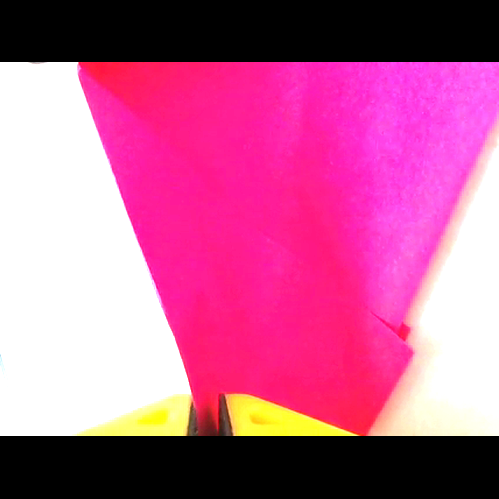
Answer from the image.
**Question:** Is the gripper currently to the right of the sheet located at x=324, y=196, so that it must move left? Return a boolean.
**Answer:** False

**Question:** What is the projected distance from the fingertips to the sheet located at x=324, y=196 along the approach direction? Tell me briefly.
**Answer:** The sheet located at x=324, y=196: 2.5cm.

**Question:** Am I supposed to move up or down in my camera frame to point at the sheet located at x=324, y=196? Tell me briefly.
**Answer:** Up.

